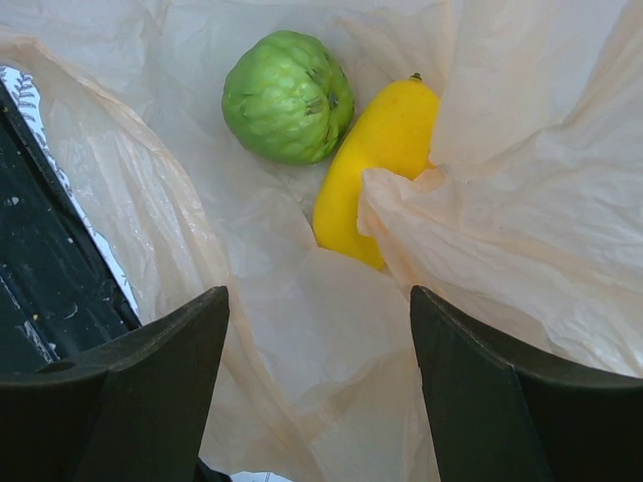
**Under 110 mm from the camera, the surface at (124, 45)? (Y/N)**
N

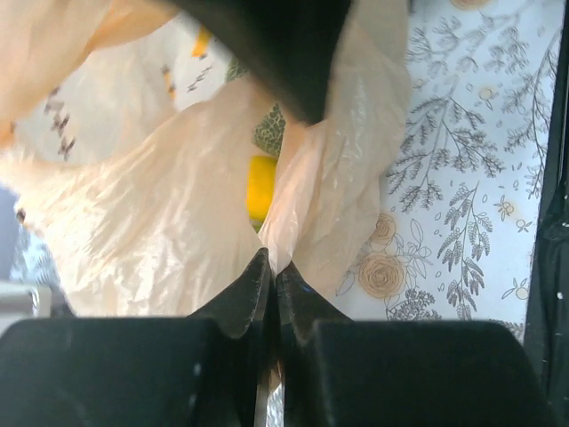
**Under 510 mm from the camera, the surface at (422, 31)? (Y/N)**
Y

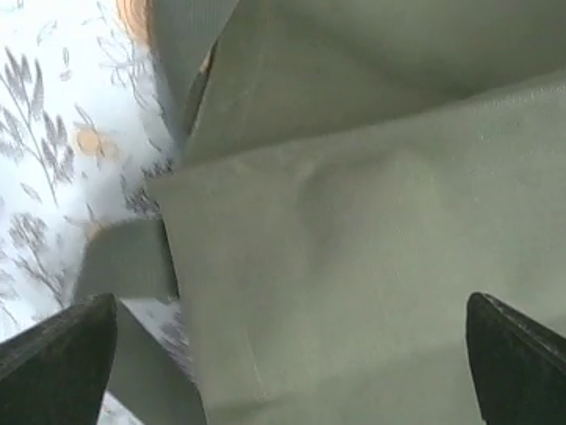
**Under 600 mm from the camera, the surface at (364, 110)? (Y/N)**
Y

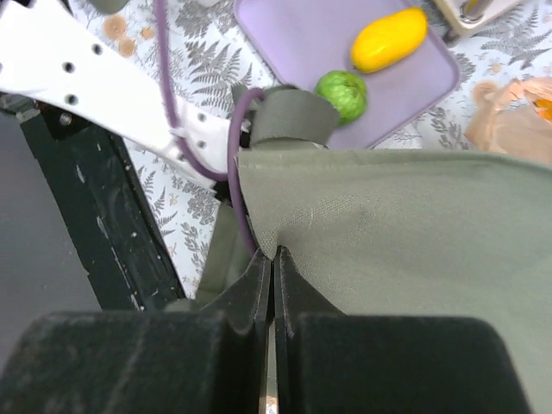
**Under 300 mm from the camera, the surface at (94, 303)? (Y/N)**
N

